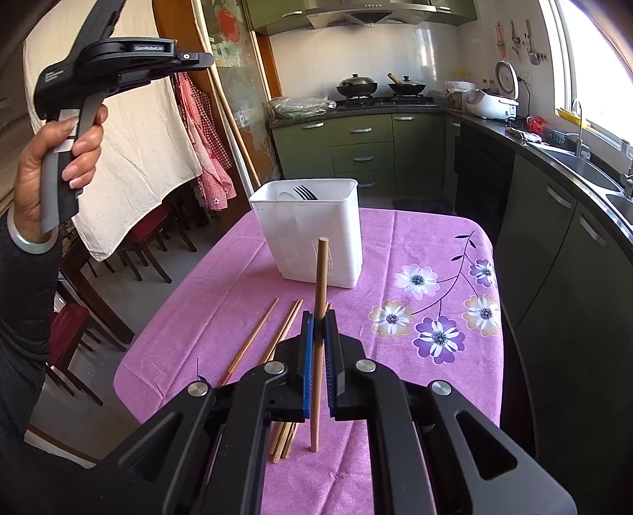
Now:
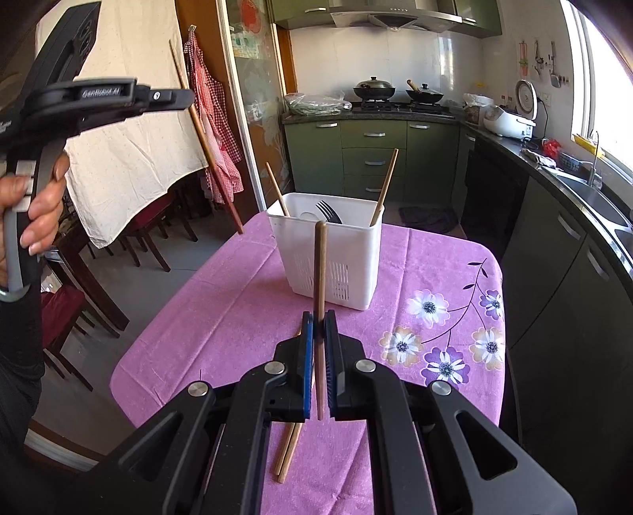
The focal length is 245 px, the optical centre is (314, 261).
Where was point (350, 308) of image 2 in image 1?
[338, 286]
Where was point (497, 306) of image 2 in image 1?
[487, 274]
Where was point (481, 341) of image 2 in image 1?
[474, 308]
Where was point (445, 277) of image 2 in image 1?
[432, 251]
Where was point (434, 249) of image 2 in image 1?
[420, 227]
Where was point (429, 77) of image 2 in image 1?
[411, 69]
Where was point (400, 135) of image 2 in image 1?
[386, 128]
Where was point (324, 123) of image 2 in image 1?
[310, 124]
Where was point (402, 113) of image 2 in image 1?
[386, 107]
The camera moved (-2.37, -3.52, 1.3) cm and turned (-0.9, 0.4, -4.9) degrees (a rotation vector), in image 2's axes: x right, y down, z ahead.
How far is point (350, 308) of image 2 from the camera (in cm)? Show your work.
Same point in image 1: (338, 286)
Lens distortion: small
With the camera's turn undone = (338, 286) rotated by (0.9, -0.4, 4.9) degrees = (334, 284)
Parallax in y = 284 - 308 = -24 px
Pixels from centre = 284 - 261 = 23 px
Depth = (focal length × move down - pixels from centre × move ahead) / parallax = (245 × (-3.52) - 23 × 1.3) / (-24) = (-862.4 - 29.9) / (-24) = -892.3 / (-24) = 37.2 cm
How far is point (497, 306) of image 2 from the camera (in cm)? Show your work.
Same point in image 1: (487, 274)
Lens distortion: too large to triangulate
Depth ≈ 32.1 cm
